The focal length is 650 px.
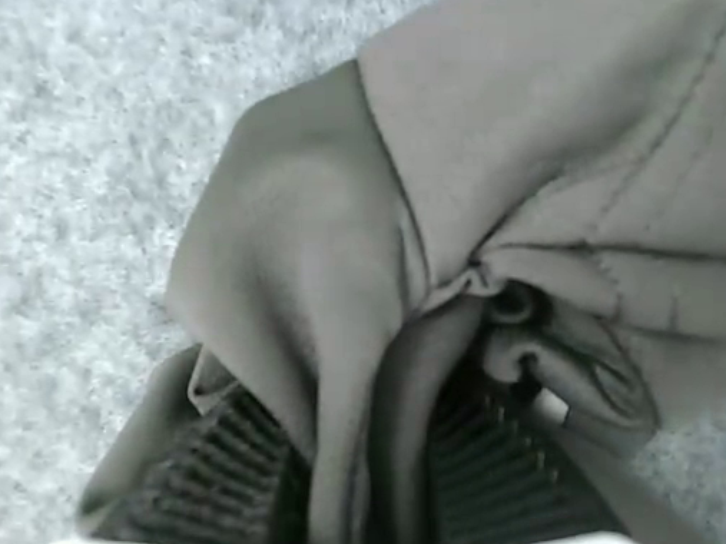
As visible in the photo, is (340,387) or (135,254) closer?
(340,387)

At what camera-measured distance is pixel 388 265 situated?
104 mm

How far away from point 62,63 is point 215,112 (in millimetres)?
31

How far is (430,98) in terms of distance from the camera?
10.9 cm

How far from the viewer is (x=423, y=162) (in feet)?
0.35

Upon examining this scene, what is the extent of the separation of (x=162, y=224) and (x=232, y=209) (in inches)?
1.21

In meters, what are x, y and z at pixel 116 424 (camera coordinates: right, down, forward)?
(-0.053, 0.033, 0.143)

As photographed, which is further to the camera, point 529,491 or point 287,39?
point 287,39

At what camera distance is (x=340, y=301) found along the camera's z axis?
0.10 m

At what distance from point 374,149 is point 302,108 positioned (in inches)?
0.66

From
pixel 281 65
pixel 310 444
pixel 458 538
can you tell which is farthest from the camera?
pixel 281 65

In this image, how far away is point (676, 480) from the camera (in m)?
0.14

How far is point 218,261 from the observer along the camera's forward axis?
0.11 metres

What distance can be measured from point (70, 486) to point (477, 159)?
0.11 meters

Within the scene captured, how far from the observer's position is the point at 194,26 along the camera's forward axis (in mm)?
125

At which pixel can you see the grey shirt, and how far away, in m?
[537, 162], 0.106 m

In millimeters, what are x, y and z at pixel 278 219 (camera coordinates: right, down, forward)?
(-14, -9, 107)

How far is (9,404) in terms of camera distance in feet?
0.47
